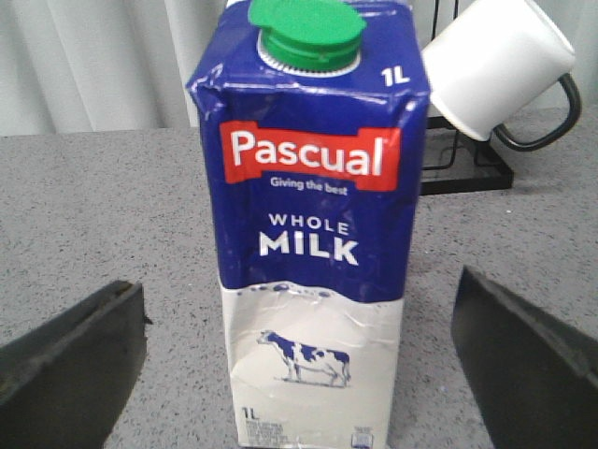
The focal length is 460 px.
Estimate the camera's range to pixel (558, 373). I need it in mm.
around 69 mm
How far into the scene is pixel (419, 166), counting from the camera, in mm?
around 141 mm
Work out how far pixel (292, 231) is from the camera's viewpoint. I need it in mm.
around 158 mm
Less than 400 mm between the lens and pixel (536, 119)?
no
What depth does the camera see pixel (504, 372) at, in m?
around 0.08 m
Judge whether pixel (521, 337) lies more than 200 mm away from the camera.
no
